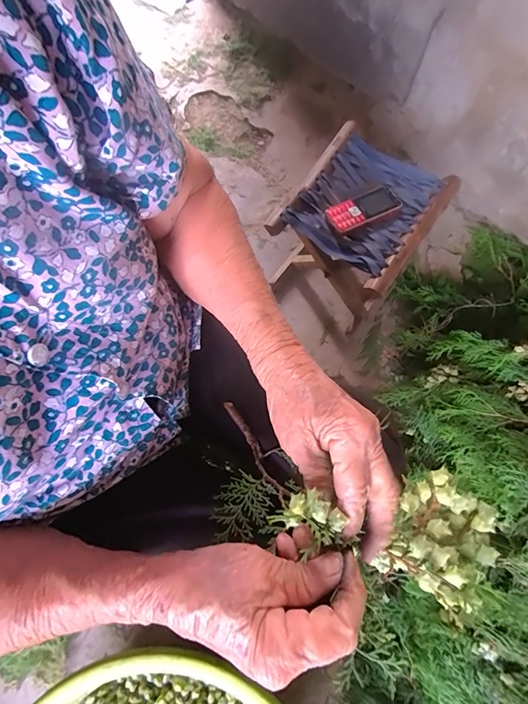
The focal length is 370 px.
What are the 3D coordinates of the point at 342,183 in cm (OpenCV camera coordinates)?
(13.8, -29.7, 65.0)

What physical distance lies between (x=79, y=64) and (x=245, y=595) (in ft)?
0.943

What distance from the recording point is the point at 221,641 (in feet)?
0.644

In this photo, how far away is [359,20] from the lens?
0.869 m

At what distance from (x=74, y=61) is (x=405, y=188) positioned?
1.918 ft

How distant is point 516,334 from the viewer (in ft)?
2.313

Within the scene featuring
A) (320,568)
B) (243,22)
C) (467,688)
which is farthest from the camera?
(243,22)

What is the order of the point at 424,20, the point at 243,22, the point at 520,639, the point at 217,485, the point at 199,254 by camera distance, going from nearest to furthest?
the point at 199,254 → the point at 217,485 → the point at 520,639 → the point at 424,20 → the point at 243,22

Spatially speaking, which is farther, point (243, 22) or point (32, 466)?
point (243, 22)

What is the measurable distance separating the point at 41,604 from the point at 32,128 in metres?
0.266

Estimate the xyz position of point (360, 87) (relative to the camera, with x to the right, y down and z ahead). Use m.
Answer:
(0.254, -0.701, 0.976)

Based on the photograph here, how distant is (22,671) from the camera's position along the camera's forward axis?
1.991ft

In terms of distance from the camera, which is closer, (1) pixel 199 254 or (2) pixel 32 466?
(2) pixel 32 466

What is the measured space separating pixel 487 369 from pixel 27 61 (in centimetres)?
70.0

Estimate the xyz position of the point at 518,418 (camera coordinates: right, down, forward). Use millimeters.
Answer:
(383, 100, 555)

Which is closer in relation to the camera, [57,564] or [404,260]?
[57,564]

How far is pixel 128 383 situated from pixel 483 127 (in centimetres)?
91.1

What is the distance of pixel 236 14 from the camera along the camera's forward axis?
1.093 metres

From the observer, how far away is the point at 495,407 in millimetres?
577

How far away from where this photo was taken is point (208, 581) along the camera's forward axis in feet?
0.687

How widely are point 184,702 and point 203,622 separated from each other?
1.568 feet

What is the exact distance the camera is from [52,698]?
1.478 feet

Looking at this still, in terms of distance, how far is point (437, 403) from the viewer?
25.61 inches
